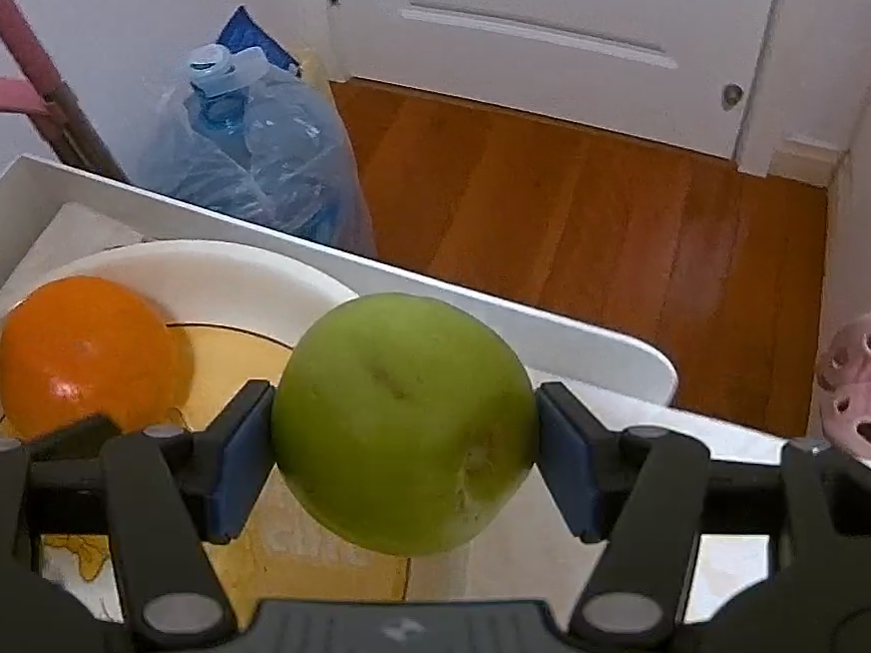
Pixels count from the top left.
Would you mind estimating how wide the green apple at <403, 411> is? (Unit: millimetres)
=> 45 millimetres
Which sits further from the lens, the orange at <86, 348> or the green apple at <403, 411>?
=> The orange is the more distant one.
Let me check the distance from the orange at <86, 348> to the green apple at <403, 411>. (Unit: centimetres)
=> It's about 13.5 centimetres.
